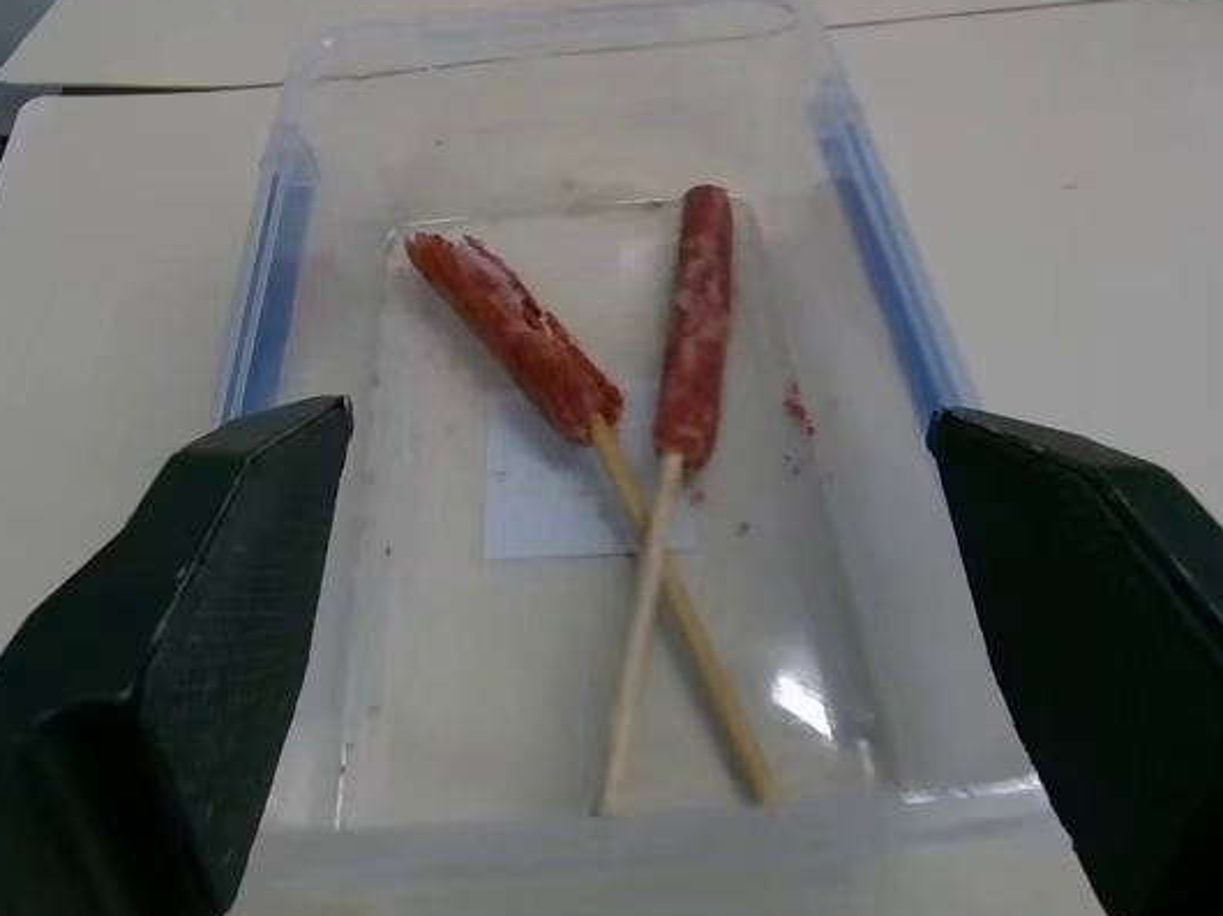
[request] Which one is more in the foreground, the sausage at (524,338) or the wooden skewer at (709,667)?
[reply] wooden skewer
